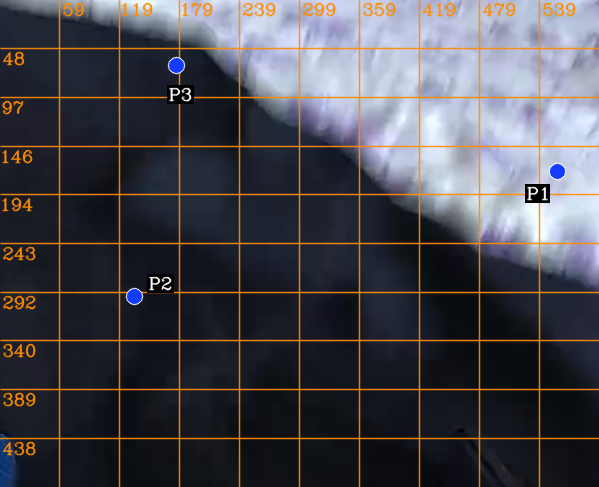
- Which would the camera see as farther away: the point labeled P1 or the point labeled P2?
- The farther one is the point labeled P1.
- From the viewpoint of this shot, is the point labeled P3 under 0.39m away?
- yep
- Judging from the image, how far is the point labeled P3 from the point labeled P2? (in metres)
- I get 0.128m.
